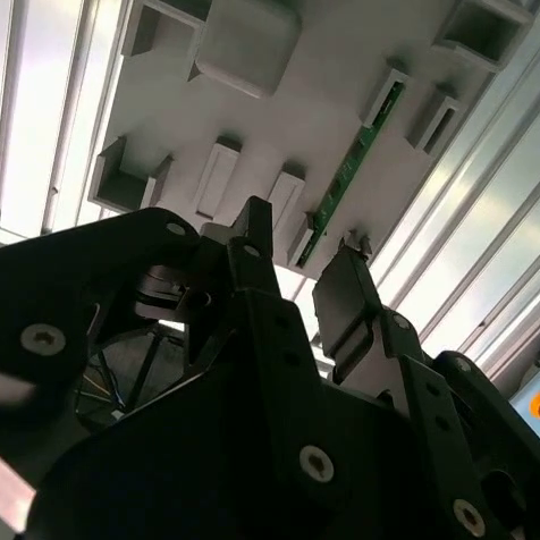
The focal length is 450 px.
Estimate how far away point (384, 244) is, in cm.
34.3
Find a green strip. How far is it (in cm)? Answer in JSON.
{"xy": [361, 144], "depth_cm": 28.1}
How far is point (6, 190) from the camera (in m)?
0.334
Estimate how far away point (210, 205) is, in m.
0.316
